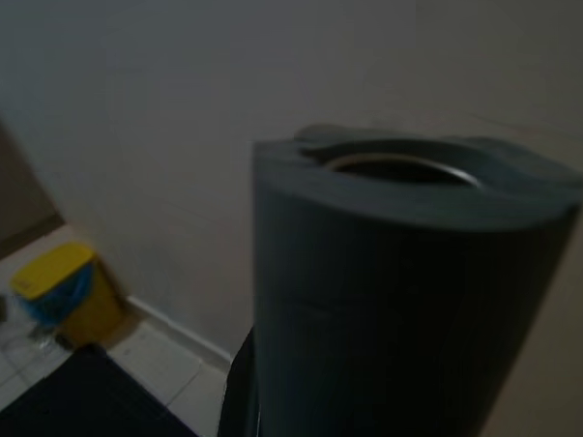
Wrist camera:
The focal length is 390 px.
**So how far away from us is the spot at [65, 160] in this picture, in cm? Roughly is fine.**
90 centimetres

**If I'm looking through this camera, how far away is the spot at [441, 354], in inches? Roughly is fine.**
3 inches

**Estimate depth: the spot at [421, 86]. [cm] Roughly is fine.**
30 centimetres

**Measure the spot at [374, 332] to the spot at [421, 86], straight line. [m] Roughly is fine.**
0.27 metres

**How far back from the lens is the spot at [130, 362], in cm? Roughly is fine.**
110 centimetres

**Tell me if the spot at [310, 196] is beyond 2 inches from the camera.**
yes

